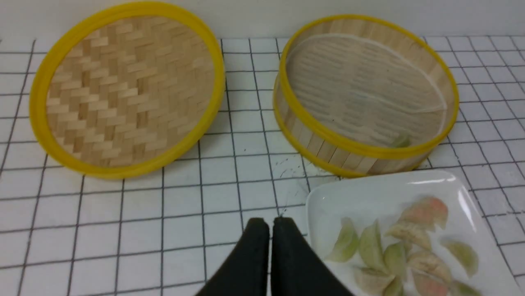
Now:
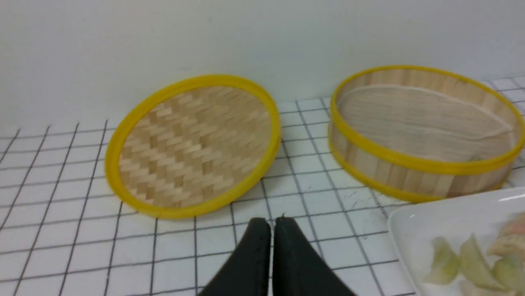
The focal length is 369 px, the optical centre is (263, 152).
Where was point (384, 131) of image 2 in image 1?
[327, 96]
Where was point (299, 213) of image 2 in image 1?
[229, 179]
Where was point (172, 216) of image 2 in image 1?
[99, 175]
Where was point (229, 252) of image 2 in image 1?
[155, 219]
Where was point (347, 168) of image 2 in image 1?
[284, 131]
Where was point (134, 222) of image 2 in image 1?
[60, 177]
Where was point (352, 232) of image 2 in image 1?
[275, 203]
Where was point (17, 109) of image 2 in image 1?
out of view
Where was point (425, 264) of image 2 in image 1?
[331, 240]
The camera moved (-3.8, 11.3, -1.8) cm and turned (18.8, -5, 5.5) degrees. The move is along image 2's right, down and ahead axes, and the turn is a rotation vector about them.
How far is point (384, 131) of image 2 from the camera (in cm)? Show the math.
Match in image 1: (327, 96)
Lens distortion: small
With the camera's turn undone = (327, 96) rotated by (-18.8, 5, -5.5) degrees = (361, 211)
Parallax in y = 211 - 131 = 80 px
Pixels from centre = 211 - 152 = 59 px
Depth = (focal length * move down - pixels from centre * move ahead) / parallax = (369 * 11.3 - 59 * (-1.8)) / 80 = (4169.7 - (-106.2)) / 80 = 4275.9 / 80 = 53.4 cm
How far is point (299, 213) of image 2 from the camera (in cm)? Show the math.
Match in image 1: (229, 179)
Lens distortion: small
With the camera's turn undone = (229, 179) rotated by (-18.8, 5, -5.5) degrees = (269, 310)
Parallax in y = 310 - 213 = 97 px
Pixels from centre = 310 - 152 = 158 px
Depth = (focal length * move down - pixels from centre * move ahead) / parallax = (369 * 11.3 - 158 * (-1.8)) / 97 = (4169.7 - (-284.4)) / 97 = 4454.1 / 97 = 45.9 cm
